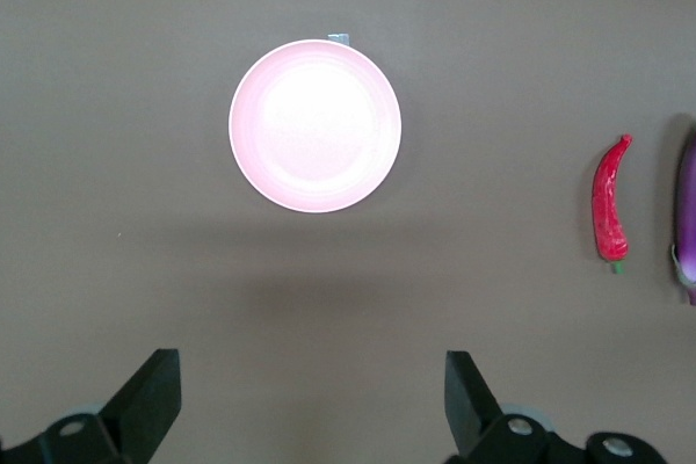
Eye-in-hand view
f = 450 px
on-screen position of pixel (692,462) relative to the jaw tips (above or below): below
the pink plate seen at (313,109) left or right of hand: left
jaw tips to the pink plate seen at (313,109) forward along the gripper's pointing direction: 0.383 m
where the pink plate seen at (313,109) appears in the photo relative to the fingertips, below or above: above
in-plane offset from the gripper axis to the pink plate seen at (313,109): 0.024 m to the left, 0.125 m up
